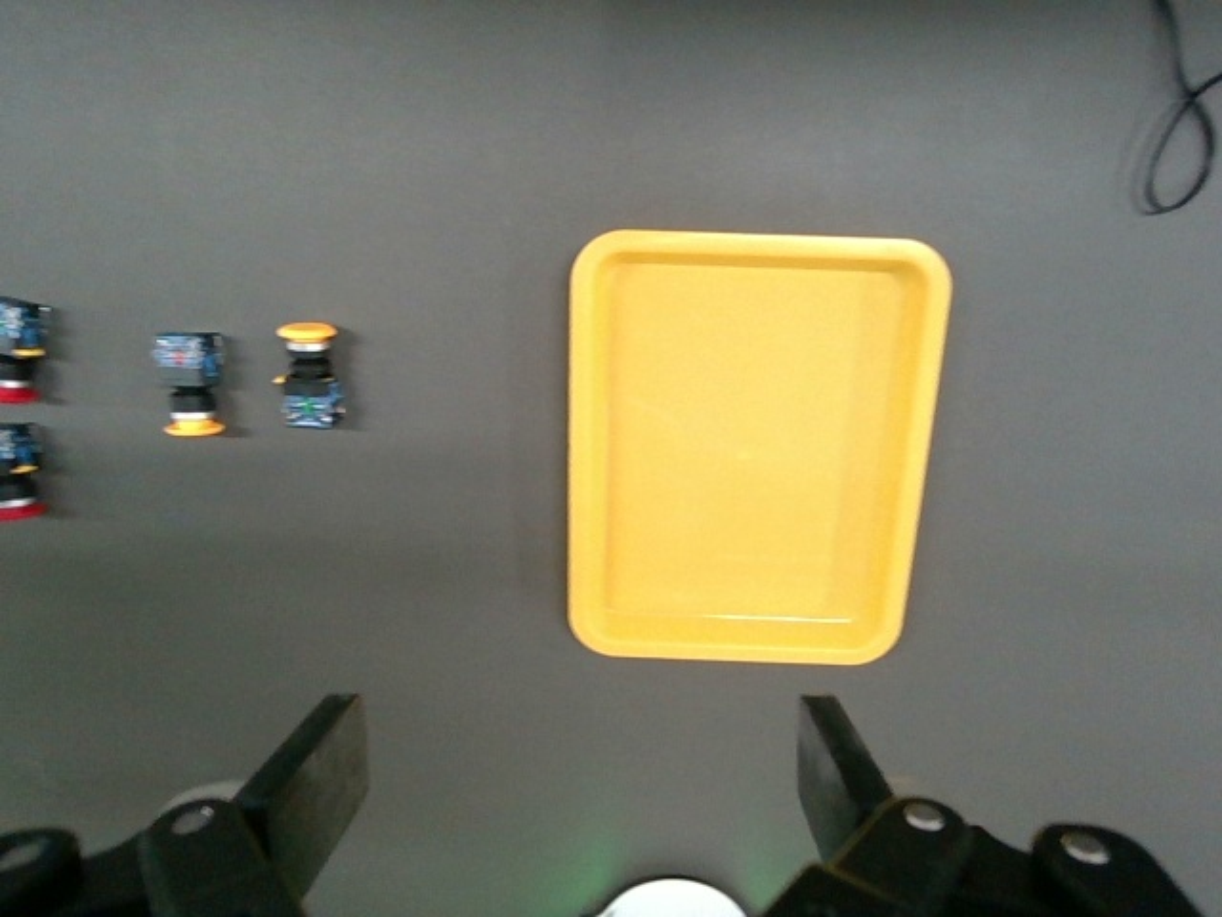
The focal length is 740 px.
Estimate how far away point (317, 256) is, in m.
0.555
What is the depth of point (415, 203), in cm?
54.0
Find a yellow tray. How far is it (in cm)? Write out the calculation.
Location: (753, 373)
Opposite edges: (747, 660), (762, 235)
Span in the image = sqrt((762 - 747)**2 + (660 - 235)**2) = 425 px
True span ~ 33.2 cm
Distance = focal length * true span / span in the image = 740 * 33.2 / 425 = 57.8 cm
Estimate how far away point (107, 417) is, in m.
0.598
